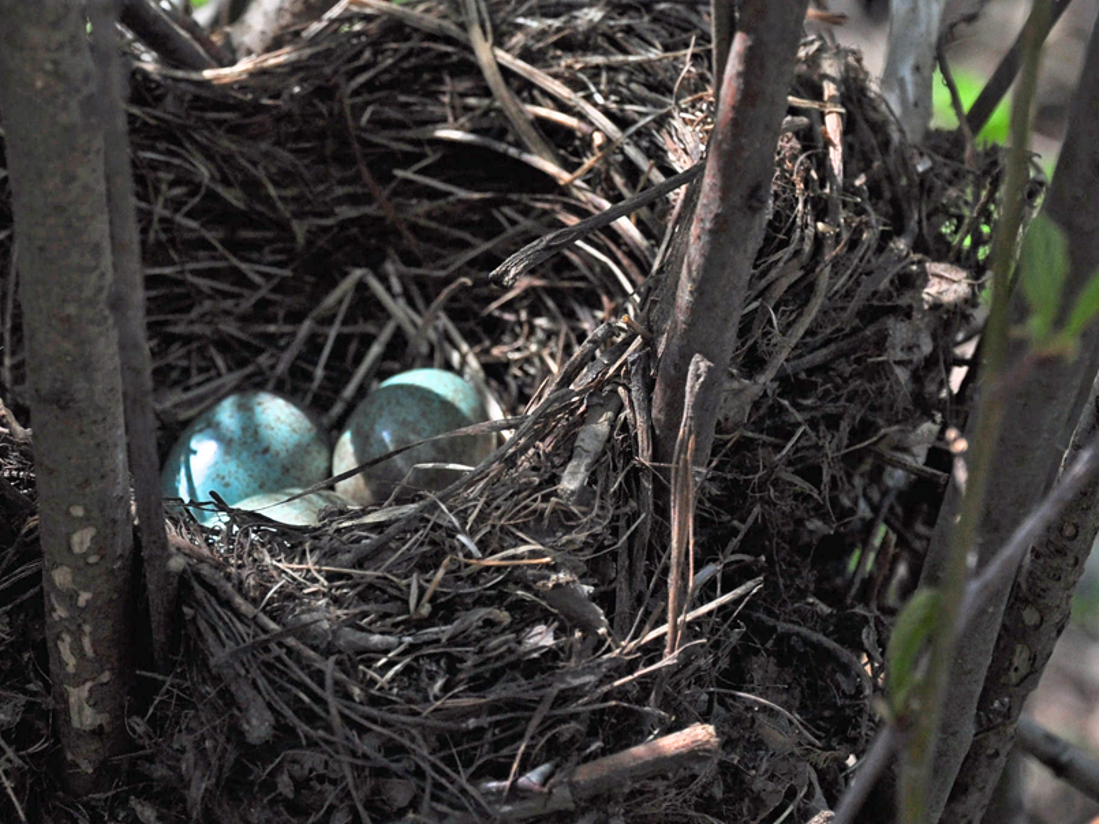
How far from the camera would you say the turquoise egg located at (x=243, y=452) is? Use a full sentence. Answer: The turquoise egg located at (x=243, y=452) appears at a camera distance of 29.9 centimeters.
